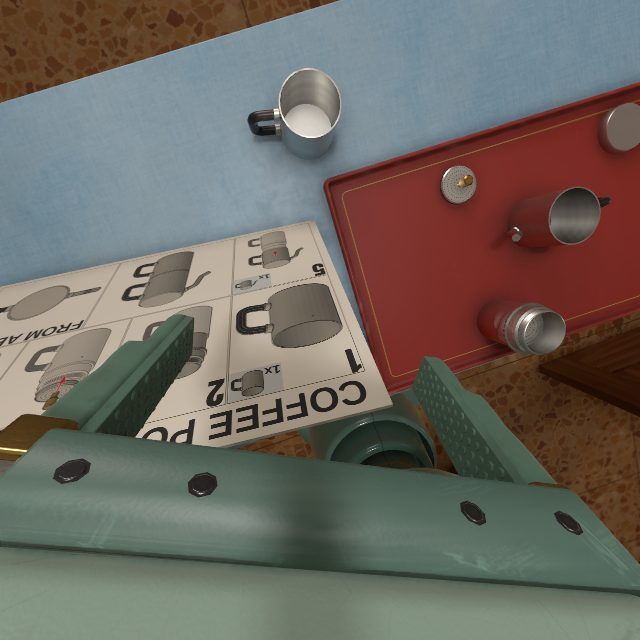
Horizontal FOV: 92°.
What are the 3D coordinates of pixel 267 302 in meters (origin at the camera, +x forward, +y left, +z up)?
(0.297, 0.050, 0.017)

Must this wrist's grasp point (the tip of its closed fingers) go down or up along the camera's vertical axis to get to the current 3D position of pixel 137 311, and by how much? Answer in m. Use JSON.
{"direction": "up", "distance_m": 0.026}

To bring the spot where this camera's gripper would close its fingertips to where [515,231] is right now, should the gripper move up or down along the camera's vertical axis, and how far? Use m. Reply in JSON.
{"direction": "up", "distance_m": 0.131}

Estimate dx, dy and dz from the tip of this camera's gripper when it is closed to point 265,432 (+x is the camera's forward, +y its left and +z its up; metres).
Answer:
(0.044, 0.030, -0.054)

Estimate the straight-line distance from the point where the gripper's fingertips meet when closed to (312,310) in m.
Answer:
0.130

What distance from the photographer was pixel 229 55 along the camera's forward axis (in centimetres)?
38.4

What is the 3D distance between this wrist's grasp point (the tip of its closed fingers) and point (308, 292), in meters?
0.155

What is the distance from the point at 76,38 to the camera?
3.364 feet

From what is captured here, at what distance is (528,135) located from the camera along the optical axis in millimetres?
427

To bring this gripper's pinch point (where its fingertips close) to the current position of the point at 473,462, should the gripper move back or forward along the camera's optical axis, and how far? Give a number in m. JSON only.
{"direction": "back", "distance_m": 0.046}

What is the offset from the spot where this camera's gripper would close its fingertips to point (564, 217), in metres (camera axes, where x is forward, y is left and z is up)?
(0.275, -0.342, 0.158)

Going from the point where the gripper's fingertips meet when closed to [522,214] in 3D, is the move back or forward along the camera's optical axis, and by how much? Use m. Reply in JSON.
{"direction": "forward", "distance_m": 0.266}

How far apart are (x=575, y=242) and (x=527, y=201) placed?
0.083 meters

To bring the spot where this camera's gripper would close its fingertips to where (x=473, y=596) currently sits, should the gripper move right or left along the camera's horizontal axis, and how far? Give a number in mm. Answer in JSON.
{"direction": "right", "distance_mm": 27}

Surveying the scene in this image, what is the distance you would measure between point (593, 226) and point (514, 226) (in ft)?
0.277

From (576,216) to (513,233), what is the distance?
94mm

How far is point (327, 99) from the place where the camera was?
36.9cm

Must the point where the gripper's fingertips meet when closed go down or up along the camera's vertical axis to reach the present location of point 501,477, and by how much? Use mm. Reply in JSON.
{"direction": "down", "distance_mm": 30}

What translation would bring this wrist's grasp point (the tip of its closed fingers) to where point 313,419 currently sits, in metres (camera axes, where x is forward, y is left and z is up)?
(0.046, -0.001, -0.046)

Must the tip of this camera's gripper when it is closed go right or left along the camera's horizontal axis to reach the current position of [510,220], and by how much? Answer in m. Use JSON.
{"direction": "right", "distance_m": 0.275}
